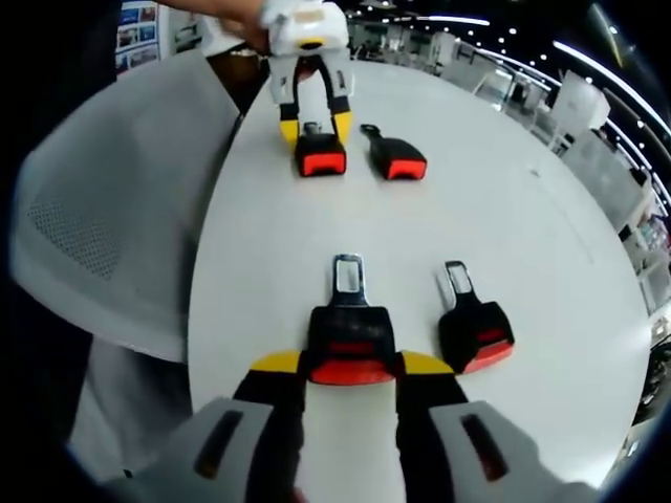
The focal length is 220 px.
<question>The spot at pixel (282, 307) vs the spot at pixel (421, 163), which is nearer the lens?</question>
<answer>spot at pixel (282, 307)</answer>
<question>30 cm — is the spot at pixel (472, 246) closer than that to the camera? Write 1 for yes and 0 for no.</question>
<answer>1</answer>
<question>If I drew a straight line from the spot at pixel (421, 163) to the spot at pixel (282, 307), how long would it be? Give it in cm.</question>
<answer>20</answer>
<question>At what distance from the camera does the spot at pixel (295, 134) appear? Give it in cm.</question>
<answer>23</answer>
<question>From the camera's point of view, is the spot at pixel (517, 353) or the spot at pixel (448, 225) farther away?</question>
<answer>spot at pixel (448, 225)</answer>
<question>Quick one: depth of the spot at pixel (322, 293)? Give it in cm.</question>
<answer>15</answer>
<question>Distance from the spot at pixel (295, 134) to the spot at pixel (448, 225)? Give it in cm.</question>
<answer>20</answer>
